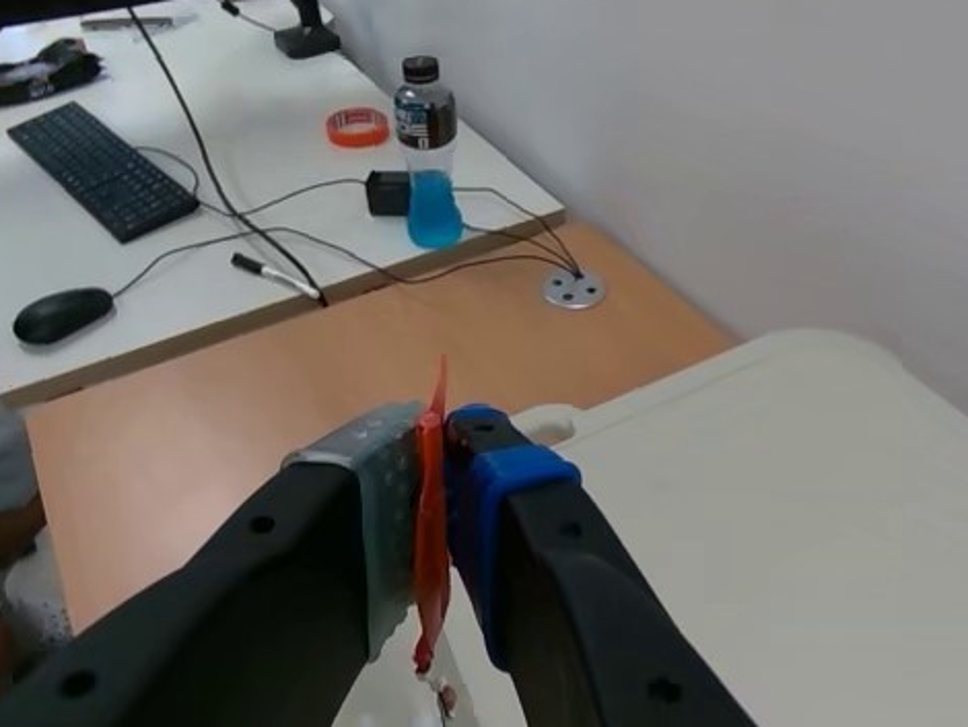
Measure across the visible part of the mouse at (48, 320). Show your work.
Real span ≈ 10.7 cm
Opposite edges: (15, 335), (109, 295)
Span in pixels = sqrt((109 - 15)^2 + (335 - 295)^2) = 102 px
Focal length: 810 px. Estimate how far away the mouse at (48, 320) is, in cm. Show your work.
Distance from the camera = focal length * real span / span in pixels = 810 * 10.7 / 102 = 85.0 cm
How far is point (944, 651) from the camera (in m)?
0.396
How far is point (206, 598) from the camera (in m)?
0.075
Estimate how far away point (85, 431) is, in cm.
80.7
